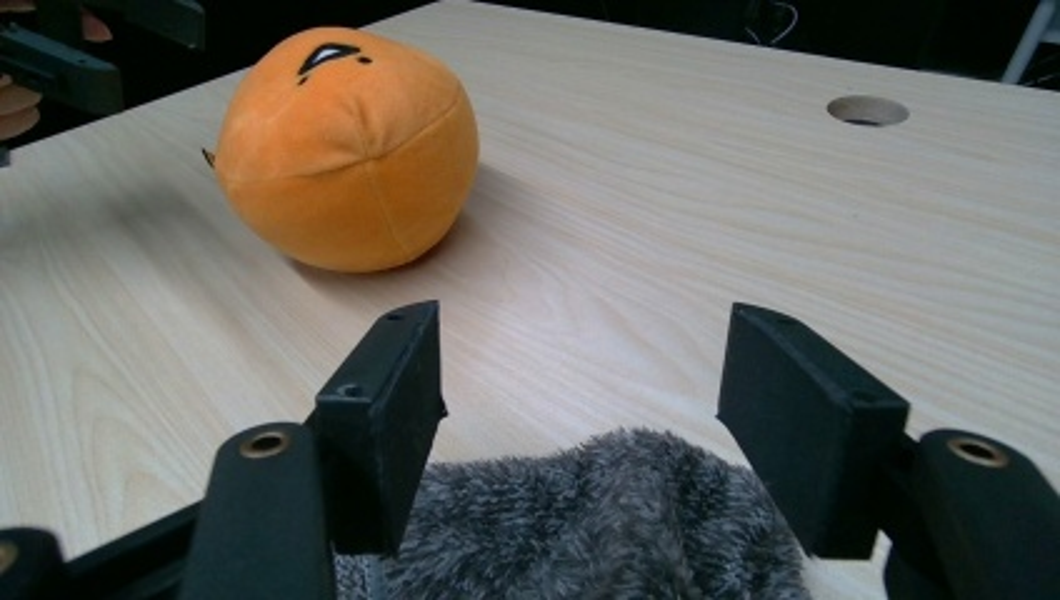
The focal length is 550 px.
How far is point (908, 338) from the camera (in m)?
0.22
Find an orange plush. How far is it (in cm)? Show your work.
Pixel: (348, 153)
Edge pixels: (229, 111), (469, 191)
Apparent size = sqrt((469 - 229)^2 + (191 - 111)^2) = 253 px
Real size ≈ 11.1 cm
Depth = focal length * real size / apparent size = 550 * 11.1 / 253 = 24.1 cm
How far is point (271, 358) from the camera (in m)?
0.25
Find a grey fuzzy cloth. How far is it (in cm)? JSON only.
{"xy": [628, 518], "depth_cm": 13.1}
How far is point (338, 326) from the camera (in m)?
0.26
